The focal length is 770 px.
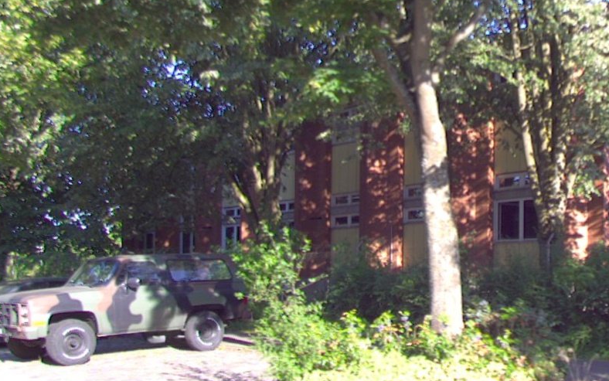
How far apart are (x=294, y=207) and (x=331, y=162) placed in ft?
17.6

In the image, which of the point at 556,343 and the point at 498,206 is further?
the point at 498,206

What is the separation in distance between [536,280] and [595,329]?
1.49m

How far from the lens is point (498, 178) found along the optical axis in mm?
26744

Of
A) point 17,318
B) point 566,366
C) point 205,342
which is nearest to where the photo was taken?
point 566,366

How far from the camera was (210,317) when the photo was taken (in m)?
16.0

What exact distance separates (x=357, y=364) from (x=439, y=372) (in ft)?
3.14

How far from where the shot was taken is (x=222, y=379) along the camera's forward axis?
481 inches

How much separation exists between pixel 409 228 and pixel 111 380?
1920 cm

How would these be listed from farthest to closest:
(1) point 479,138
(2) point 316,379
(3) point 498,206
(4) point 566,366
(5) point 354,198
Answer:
(5) point 354,198 → (3) point 498,206 → (1) point 479,138 → (4) point 566,366 → (2) point 316,379

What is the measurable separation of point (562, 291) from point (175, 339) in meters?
8.07

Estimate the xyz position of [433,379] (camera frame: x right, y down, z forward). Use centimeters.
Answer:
(142, 203, 832)

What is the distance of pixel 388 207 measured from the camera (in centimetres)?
3086

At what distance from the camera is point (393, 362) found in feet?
30.0

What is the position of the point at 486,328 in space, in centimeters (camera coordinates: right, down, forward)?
(242, 176, 993)

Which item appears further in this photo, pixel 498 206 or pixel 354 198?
pixel 354 198

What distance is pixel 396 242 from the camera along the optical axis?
30420mm

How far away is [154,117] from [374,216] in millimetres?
11608

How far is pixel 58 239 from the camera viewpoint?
38.5 m

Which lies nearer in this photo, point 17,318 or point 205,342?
point 17,318

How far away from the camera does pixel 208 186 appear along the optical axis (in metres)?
34.5

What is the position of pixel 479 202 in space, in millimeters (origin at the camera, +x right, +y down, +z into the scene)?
(6217, 359, 26893)

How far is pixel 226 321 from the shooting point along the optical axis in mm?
16243
